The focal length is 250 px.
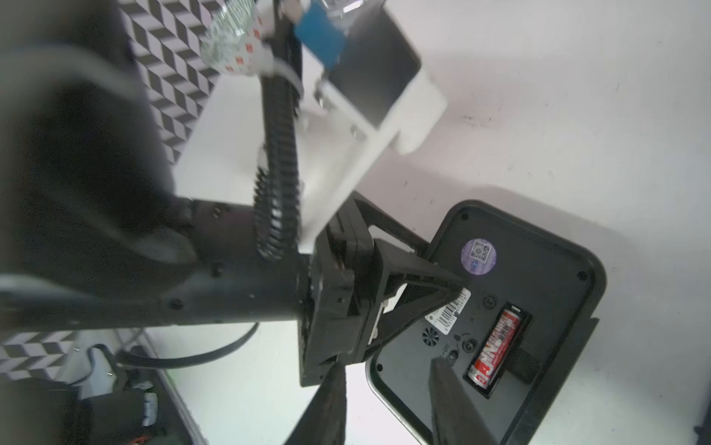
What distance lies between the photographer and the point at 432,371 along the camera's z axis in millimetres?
79

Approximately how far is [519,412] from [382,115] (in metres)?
0.17

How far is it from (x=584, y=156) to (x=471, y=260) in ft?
0.39

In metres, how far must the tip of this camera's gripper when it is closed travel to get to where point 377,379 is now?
0.10

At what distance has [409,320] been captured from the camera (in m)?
0.16

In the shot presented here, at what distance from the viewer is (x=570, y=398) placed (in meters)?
0.16

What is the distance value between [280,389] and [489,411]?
0.621 feet

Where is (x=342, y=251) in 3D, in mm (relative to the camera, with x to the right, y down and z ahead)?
(-10, 11, 121)

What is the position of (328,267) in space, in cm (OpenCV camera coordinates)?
(-1.5, 1.6, 10.7)

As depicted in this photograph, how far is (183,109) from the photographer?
18.76 inches

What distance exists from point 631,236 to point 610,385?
0.09m

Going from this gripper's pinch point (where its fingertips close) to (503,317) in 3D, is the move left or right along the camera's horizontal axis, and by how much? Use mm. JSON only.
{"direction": "right", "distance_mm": 87}

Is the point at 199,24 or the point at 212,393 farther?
the point at 199,24

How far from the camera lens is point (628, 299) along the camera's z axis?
0.516 feet

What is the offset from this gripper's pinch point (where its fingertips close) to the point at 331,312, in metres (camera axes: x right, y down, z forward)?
(-0.014, -0.016, 0.015)

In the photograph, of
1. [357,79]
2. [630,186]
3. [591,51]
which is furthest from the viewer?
[591,51]

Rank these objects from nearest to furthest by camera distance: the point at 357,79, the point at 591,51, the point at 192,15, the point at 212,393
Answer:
the point at 357,79
the point at 591,51
the point at 212,393
the point at 192,15

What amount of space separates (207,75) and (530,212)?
0.58 metres

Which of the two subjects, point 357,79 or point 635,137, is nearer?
point 357,79

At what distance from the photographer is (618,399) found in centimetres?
14.8

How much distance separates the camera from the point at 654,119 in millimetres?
178

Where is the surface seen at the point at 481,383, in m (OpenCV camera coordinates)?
(0.072, 0.087, 0.151)

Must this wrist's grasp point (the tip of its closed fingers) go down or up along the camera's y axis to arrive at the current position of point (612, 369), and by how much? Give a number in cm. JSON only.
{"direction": "down", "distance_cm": 3.0}

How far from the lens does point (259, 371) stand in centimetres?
25.9

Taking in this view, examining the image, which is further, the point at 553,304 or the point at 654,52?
the point at 654,52

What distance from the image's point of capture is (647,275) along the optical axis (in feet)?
0.51
